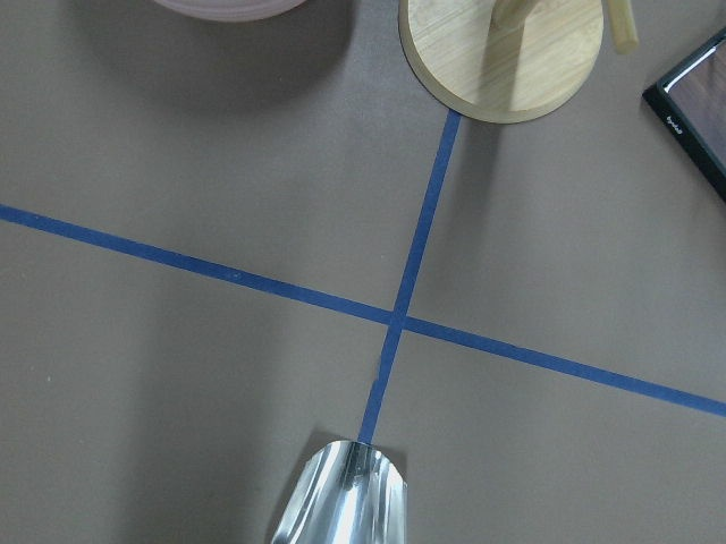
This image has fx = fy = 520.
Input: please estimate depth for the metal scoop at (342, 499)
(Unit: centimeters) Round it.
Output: 35
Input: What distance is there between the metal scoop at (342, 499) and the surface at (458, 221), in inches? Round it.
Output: 8
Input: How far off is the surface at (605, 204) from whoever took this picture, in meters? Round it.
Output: 0.39
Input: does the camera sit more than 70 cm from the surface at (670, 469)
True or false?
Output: false
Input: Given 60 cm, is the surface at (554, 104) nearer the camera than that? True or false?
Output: true
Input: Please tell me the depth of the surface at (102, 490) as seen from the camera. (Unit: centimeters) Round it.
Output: 36
